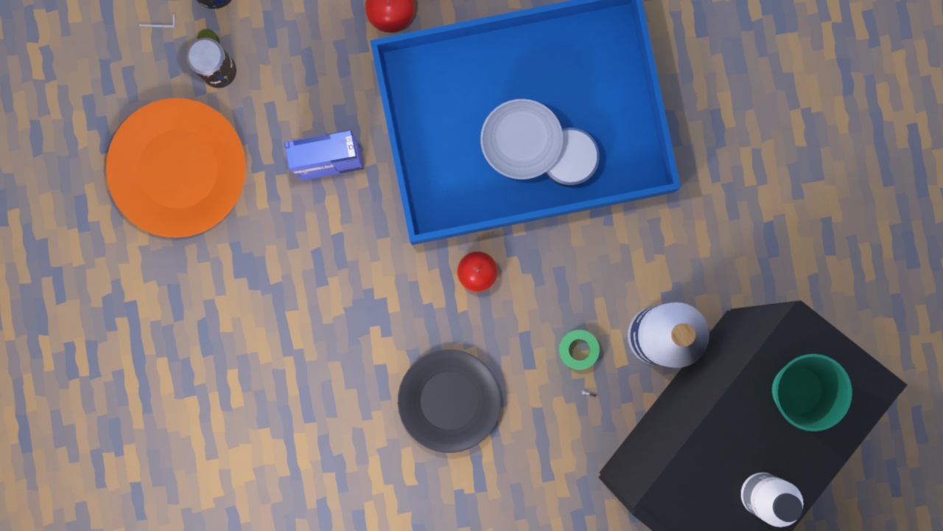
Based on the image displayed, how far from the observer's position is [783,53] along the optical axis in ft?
8.099

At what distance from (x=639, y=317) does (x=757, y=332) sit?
34.6 cm

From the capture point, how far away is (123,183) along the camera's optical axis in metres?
2.447

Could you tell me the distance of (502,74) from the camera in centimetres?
246.4

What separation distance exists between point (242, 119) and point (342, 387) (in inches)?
16.83

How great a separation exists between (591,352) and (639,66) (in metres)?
0.434

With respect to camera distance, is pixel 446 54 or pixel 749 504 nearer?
pixel 749 504

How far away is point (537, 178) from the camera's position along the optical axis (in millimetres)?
2457

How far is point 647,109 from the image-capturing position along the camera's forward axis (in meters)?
2.462

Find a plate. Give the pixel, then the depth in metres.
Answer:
(175, 167), 2.457 metres

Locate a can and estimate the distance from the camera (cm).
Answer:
(211, 63), 233.4 cm

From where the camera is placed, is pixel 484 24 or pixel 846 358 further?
pixel 484 24

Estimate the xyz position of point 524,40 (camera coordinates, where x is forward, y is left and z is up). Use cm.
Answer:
(246.7, -7.9, 33.7)

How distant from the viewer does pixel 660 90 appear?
7.844ft

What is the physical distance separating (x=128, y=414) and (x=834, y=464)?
107.0 centimetres

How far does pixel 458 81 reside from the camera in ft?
8.084

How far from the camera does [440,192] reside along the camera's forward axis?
245.7 centimetres

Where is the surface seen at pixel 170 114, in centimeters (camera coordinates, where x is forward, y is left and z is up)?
(245.2, 44.9, 22.5)

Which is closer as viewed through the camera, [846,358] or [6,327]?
[846,358]
